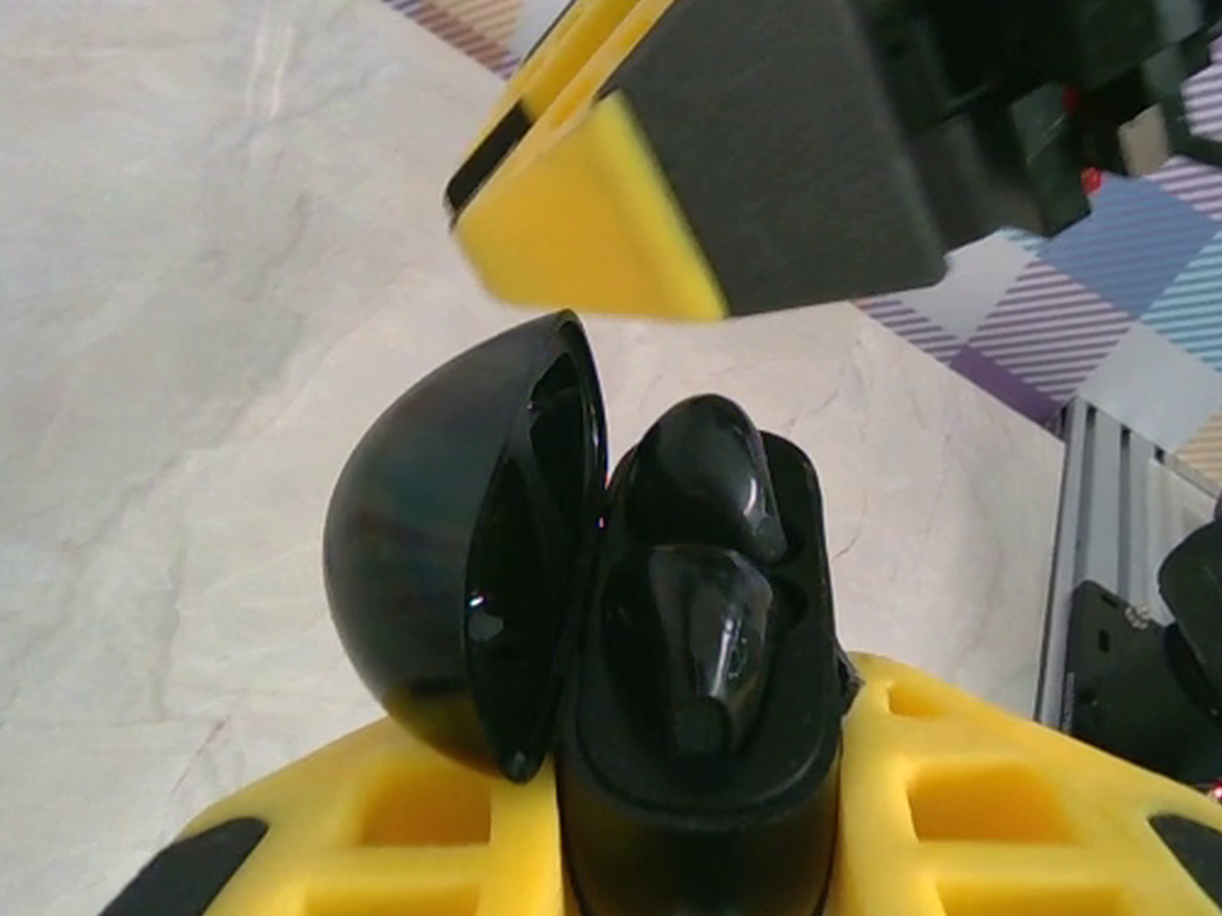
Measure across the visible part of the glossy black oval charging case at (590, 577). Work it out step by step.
Actual span: about 4.6 cm
Edges: (411, 391), (834, 830)
Span in pixels = sqrt((834 - 411)^2 + (830 - 391)^2) = 610 px
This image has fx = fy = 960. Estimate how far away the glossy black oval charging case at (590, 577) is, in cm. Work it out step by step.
Distance = focal length * actual span / span in pixels = 960 * 4.6 / 610 = 7.2 cm
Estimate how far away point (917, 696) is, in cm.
7.8
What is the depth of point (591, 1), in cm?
16.5
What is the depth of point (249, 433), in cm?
38.6
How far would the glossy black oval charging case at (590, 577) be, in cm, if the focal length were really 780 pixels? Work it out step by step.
Distance = focal length * actual span / span in pixels = 780 * 4.6 / 610 = 5.9 cm
